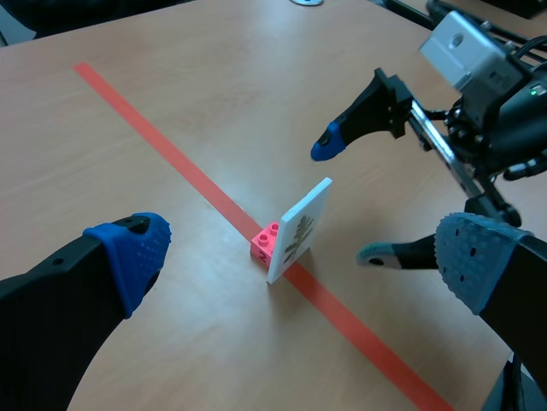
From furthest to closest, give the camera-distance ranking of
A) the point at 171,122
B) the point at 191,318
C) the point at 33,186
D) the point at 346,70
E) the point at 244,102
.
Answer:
the point at 346,70 → the point at 244,102 → the point at 171,122 → the point at 33,186 → the point at 191,318

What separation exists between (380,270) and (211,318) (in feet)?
0.515

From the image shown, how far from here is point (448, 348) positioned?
27.4 cm

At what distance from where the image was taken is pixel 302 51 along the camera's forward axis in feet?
1.766

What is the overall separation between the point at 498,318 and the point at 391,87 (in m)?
0.198

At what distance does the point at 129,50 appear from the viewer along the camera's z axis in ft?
1.573

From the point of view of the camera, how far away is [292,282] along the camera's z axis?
29.4 cm

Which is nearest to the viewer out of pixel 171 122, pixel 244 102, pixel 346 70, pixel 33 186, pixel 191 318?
pixel 191 318

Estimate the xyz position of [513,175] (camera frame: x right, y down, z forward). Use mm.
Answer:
(145, -22, 204)

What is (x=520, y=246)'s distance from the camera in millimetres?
79

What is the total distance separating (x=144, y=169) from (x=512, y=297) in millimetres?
339

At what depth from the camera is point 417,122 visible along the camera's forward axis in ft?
0.788

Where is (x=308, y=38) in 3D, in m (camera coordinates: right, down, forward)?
(0.054, -0.296, 0.568)

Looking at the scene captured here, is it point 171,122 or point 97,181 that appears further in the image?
point 171,122

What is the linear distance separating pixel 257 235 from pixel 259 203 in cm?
5.3

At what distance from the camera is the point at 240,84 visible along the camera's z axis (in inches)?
18.20

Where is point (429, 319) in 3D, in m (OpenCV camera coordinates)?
(0.132, 0.092, 0.287)

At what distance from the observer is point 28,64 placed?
17.13 inches

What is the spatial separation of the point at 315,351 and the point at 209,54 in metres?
0.438

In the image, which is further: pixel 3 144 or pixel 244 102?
pixel 244 102

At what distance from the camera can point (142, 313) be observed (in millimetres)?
264

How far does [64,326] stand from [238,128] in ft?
1.168
